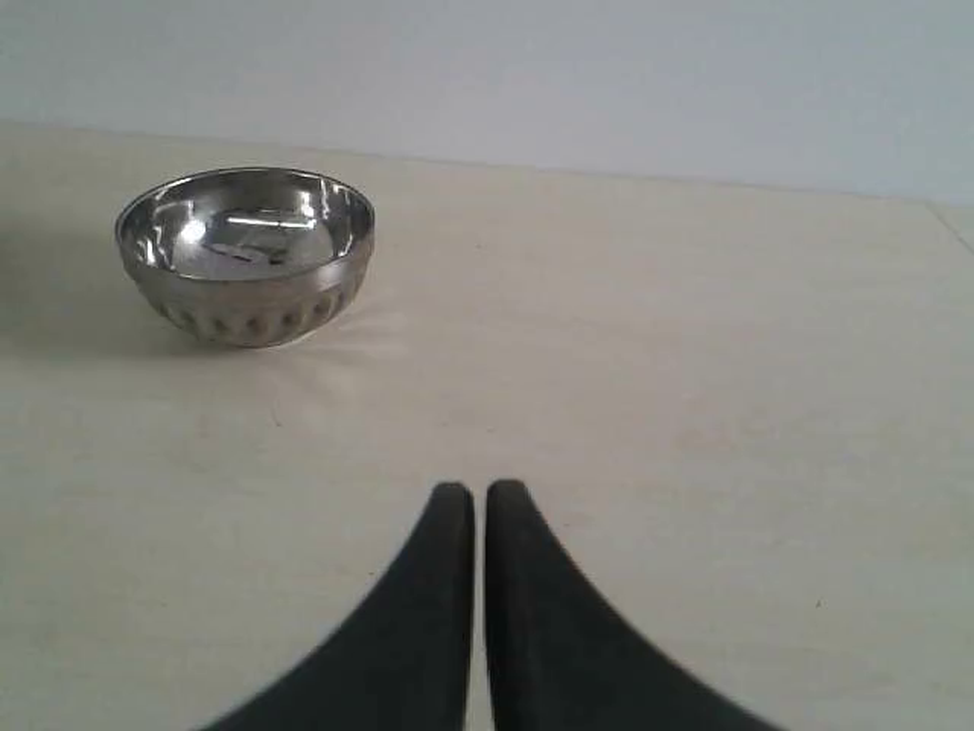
Quick one: lateral offset from the jaws to the steel bowl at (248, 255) (centimeters)? Number only. Positive means right. -> -14
In gripper-forward terms, how far away is the steel bowl from the tips (centimeters)? Number only. -> 35
